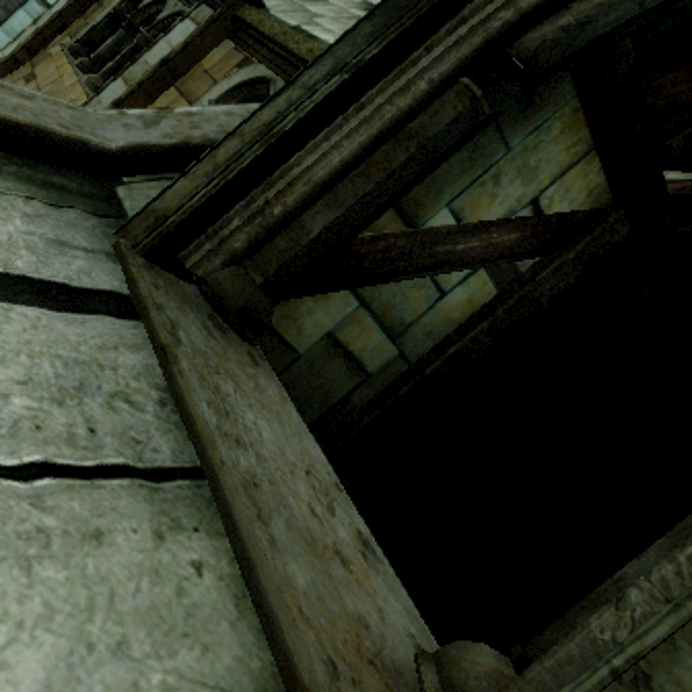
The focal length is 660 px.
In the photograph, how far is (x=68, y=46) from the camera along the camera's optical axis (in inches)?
393

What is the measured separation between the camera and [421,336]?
4.10m

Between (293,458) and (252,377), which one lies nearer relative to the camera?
(293,458)

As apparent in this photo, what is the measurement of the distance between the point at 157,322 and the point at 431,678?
1.35m

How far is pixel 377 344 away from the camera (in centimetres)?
396

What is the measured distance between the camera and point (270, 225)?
8.97ft

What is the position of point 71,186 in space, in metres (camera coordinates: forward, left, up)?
(3.00, 1.36, 0.78)

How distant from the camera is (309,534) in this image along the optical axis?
6.63ft

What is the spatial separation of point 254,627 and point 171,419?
66cm

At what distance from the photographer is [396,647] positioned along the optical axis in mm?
1932

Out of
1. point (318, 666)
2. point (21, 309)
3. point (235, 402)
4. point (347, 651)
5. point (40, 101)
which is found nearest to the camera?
point (318, 666)

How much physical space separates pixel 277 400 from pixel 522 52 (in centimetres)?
175

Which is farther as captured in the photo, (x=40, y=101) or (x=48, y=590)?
(x=40, y=101)

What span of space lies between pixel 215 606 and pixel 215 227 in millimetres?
1630

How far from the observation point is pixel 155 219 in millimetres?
2749

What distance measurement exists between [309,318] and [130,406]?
1669 millimetres

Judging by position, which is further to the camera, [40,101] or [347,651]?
[40,101]

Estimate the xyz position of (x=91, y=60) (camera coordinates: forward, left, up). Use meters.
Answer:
(9.45, 4.07, 4.55)

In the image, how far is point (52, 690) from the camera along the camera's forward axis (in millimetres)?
1270

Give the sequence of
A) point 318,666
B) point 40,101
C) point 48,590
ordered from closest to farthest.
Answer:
point 48,590
point 318,666
point 40,101

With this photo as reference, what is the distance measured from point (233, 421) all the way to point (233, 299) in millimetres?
684

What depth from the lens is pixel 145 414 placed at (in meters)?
1.99

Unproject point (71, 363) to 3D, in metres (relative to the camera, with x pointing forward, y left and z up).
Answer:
(1.99, 0.86, -0.05)
